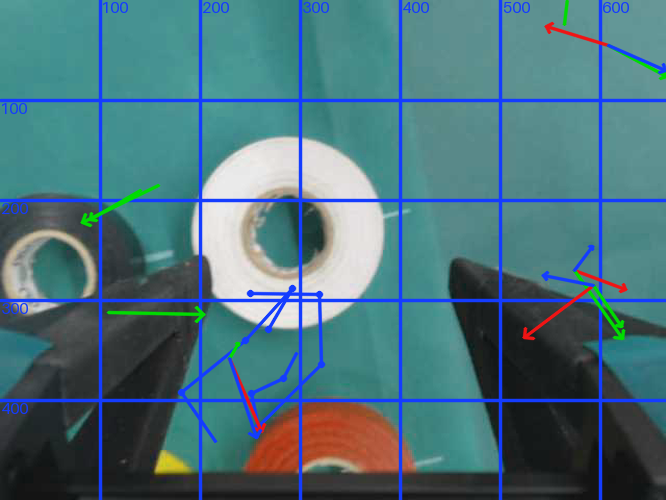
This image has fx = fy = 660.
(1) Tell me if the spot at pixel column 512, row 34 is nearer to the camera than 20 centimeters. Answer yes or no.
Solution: no
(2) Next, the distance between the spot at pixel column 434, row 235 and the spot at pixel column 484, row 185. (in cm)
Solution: Roughly 3.1 centimeters in a straight line.
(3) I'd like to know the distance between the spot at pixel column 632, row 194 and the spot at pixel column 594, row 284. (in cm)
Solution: My estimate is 4.4 centimeters.
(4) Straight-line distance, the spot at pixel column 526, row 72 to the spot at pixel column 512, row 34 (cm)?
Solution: Roughly 1.7 centimeters in a straight line.
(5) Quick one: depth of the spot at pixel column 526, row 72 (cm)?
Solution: 28.9 centimeters or so.
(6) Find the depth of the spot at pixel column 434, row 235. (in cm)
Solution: Roughly 28.8 centimeters from the viewpoint.
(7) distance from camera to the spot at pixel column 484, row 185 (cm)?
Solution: About 29.0 centimeters from the camera.
